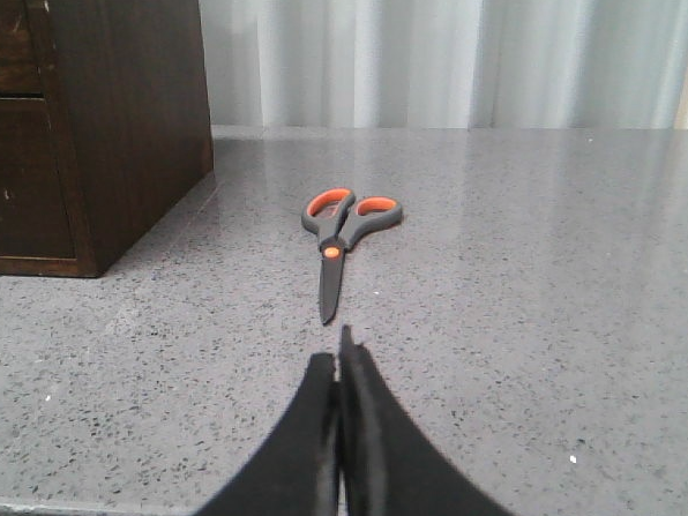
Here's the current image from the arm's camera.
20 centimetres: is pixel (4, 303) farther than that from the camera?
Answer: Yes.
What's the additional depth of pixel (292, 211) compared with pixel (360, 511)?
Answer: 40.6 centimetres more distance.
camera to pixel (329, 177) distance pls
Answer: Maybe 56.7 centimetres.
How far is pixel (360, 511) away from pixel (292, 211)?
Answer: That's roughly 41.5 centimetres.
